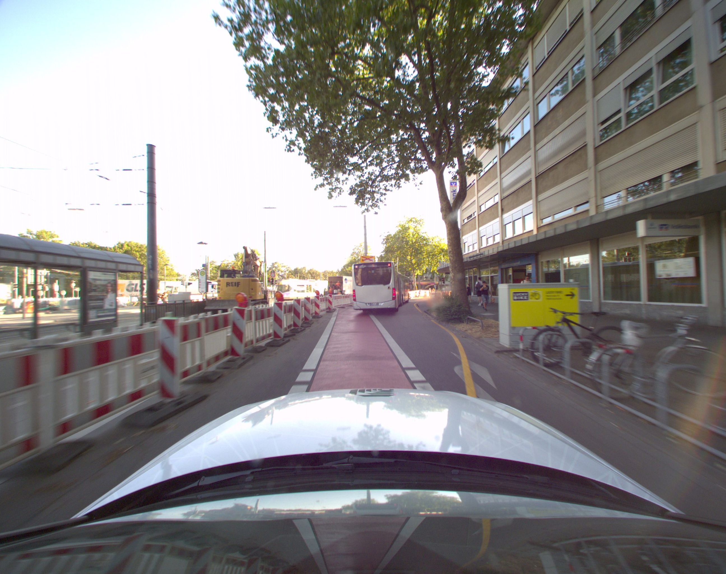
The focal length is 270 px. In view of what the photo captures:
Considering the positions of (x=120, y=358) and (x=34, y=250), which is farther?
(x=34, y=250)

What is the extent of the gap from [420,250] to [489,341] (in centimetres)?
3941

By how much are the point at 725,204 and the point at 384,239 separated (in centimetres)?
4375

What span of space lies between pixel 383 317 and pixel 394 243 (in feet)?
106

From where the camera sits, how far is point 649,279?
9.57 meters

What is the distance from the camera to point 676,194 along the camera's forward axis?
20.7ft

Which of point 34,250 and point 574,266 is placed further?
point 574,266

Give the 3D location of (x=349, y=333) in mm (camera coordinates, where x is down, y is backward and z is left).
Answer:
(1638, -9338, 651)

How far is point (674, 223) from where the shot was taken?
7.46 meters

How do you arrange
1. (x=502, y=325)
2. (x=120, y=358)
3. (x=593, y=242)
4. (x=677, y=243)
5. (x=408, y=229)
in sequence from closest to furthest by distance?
(x=120, y=358) < (x=502, y=325) < (x=677, y=243) < (x=593, y=242) < (x=408, y=229)

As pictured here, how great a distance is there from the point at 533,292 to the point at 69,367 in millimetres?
7890

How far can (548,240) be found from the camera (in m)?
11.7

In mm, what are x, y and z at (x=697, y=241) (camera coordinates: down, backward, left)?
(-1263, -7929, -9609)

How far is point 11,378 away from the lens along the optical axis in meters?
2.20

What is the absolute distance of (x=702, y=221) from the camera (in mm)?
7696

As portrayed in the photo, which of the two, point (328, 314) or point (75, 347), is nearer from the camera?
point (75, 347)

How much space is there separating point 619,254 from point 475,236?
12.7 meters

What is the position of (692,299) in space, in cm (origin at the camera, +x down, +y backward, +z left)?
(43, -839, -1001)

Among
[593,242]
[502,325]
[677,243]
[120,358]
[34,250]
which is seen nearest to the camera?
[120,358]

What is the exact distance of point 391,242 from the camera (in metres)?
47.2

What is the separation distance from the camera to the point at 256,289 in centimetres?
1723

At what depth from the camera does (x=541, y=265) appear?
48.2 ft

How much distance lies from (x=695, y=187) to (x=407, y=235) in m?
39.6
